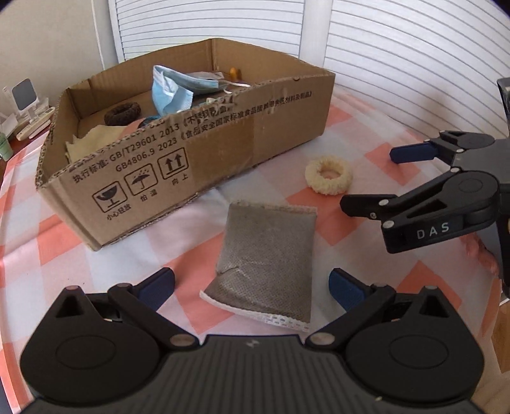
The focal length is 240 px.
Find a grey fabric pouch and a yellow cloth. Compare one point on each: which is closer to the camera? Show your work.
Grey fabric pouch: at (267, 256), depth ≈ 14.1 cm
Yellow cloth: at (96, 142), depth ≈ 20.0 cm
Depths: 14.1 < 20.0
Closer: grey fabric pouch
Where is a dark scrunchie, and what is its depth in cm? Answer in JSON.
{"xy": [123, 113], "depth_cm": 22.6}
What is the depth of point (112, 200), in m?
0.133
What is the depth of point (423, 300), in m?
0.068
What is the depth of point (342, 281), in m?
0.113
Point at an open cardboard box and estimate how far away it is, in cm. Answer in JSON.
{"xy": [223, 127], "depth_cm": 15.3}
